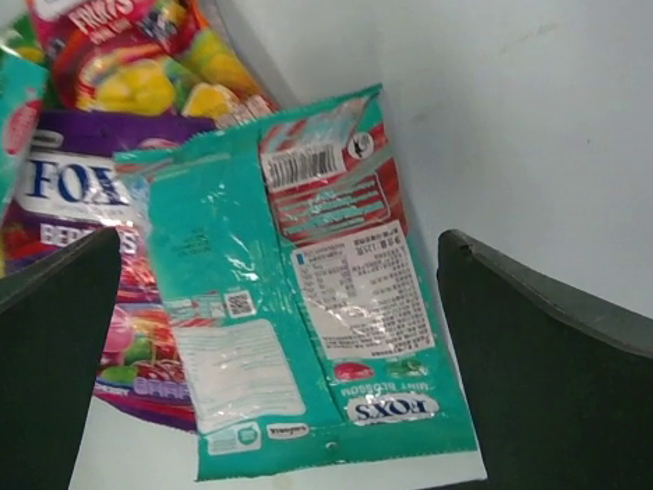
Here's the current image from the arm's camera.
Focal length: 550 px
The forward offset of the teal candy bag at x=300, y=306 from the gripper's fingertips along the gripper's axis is 0.028 m.
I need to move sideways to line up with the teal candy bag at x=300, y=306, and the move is 0.010 m to the right.
